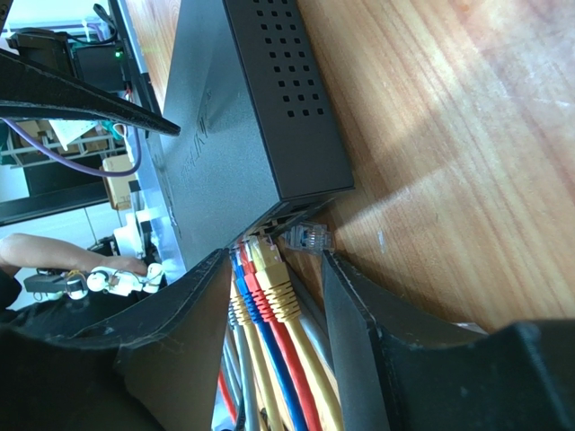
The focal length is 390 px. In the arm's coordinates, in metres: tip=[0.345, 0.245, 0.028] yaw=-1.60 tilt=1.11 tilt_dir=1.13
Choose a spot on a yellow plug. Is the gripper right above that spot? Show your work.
Yellow plug: pixel (270, 260)
Going straight down, the gripper lands at: (305, 250)
Error right in the picture ≈ -0.010 m
Error up in the picture ≈ -0.007 m
Picture right, in the arm's axes = (cos(yaw), sin(yaw)) = (cos(-1.60), sin(-1.60)) = (-0.029, -1.000)
Picture up, in the arm's axes = (-sin(yaw), cos(yaw)) = (1.000, -0.029)
Move = error right * picture right + error up * picture up = -0.010 * (-0.029, -1.000) + (-0.007) * (1.000, -0.029) = (-0.007, 0.010) m
New position = tip + move = (0.345, 0.245) + (-0.007, 0.010) = (0.338, 0.255) m
Distance to move = sqrt((-0.007)^2 + 0.010^2) = 0.012 m
Lined up (within 0.02 m)? 0.012 < 0.02, so yes
